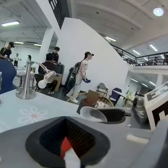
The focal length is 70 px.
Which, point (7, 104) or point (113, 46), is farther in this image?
point (113, 46)

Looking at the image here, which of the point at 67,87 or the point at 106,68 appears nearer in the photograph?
the point at 67,87

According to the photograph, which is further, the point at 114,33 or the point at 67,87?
the point at 114,33

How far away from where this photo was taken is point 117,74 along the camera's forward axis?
3.356 metres

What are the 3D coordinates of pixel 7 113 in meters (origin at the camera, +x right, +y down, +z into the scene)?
(-0.321, 0.140, 0.172)

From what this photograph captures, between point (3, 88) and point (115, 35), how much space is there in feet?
22.058

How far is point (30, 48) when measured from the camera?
3315 mm

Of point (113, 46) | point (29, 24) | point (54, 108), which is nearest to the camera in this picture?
point (54, 108)

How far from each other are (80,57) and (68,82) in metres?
1.240

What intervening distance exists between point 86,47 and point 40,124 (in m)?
3.271

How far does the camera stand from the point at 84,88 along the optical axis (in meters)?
3.180

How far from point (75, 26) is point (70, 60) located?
5.519 ft

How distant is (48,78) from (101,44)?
10.930 feet

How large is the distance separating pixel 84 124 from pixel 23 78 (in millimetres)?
2073

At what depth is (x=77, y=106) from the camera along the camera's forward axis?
20.51 inches

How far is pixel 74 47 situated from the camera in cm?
281.0

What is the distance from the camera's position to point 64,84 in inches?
118.38

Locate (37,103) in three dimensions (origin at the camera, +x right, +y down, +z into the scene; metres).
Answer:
(-0.276, 0.126, 0.345)

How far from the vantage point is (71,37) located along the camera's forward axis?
107.25 inches

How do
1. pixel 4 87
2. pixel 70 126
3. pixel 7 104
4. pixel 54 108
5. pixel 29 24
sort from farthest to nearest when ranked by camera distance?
pixel 29 24 → pixel 4 87 → pixel 54 108 → pixel 7 104 → pixel 70 126

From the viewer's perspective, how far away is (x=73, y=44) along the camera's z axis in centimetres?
278.5

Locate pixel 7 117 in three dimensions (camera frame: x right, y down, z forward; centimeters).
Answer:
(-30.0, 15.0, 15.3)

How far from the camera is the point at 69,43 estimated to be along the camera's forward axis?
9.046 ft
